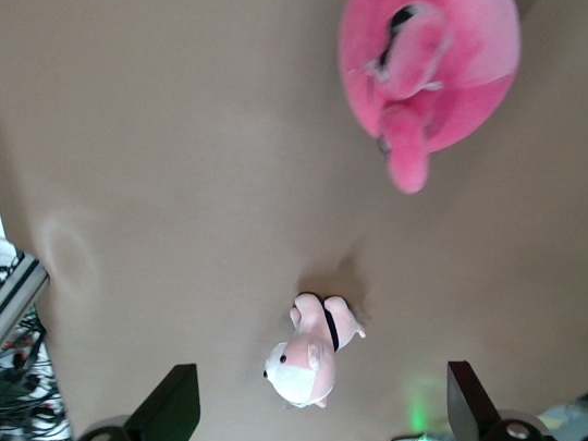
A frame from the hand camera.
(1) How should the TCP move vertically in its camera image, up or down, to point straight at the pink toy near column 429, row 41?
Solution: Up.
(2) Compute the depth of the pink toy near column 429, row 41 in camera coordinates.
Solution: Around 247 mm.
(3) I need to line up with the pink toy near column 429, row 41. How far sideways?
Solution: Right by 58 mm.
